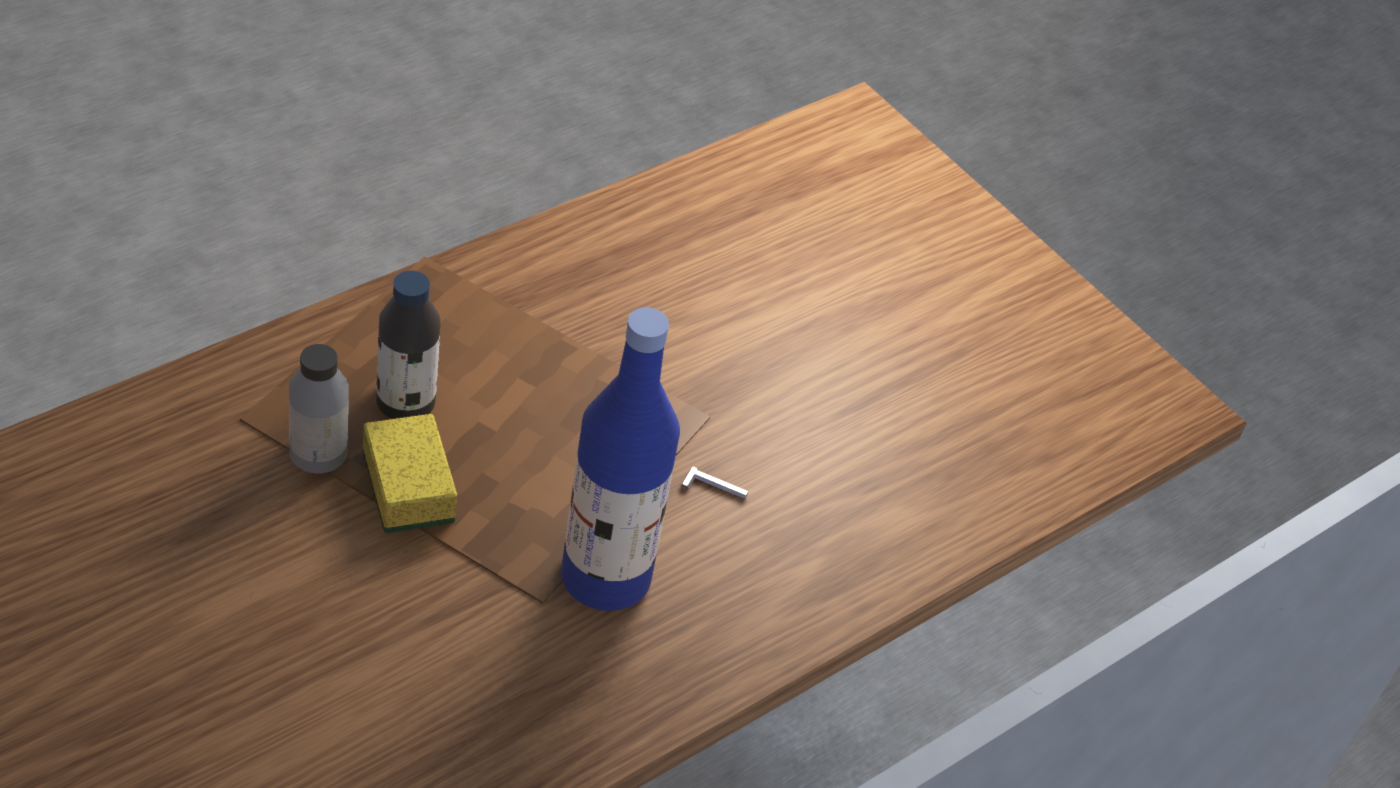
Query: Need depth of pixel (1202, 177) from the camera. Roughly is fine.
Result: 331 cm
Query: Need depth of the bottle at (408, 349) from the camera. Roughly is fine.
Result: 178 cm
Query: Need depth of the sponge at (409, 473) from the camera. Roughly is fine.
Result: 176 cm
